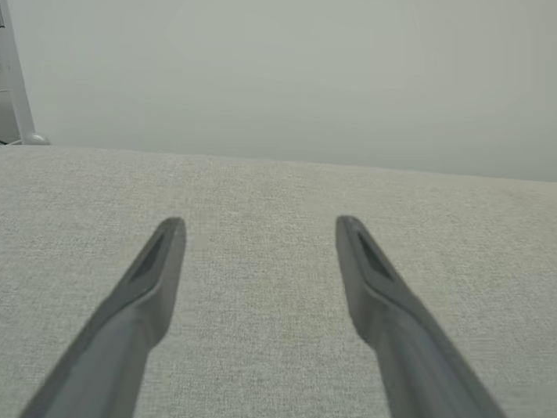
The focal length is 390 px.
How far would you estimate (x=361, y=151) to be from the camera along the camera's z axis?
70.2cm

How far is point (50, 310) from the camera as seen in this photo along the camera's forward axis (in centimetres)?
22.8

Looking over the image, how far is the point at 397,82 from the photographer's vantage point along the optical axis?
0.628 meters

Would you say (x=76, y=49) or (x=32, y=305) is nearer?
(x=32, y=305)

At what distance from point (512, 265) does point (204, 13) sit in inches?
19.65

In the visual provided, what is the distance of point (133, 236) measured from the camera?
292 mm

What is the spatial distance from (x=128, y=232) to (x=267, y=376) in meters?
0.157

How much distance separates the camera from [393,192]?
1.352 ft

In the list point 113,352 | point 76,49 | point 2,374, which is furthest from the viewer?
point 76,49

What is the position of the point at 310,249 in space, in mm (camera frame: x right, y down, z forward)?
(25, 32, 308)

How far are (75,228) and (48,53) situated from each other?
431mm

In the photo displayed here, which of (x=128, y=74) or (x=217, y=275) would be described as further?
(x=128, y=74)

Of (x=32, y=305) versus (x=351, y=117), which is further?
(x=351, y=117)

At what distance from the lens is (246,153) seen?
27.20 inches

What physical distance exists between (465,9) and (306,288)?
519 mm

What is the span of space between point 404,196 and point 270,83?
31.8 centimetres

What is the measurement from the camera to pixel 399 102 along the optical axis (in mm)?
650

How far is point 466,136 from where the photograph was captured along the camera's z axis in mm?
694

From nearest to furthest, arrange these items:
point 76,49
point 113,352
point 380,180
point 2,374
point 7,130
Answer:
point 113,352, point 2,374, point 380,180, point 76,49, point 7,130

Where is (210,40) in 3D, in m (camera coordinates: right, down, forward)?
(-0.104, -0.258, 0.569)

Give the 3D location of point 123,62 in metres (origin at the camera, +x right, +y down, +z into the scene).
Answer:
(-0.244, -0.234, 0.579)

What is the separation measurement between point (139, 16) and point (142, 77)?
9.2 centimetres

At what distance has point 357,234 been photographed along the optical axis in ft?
0.321
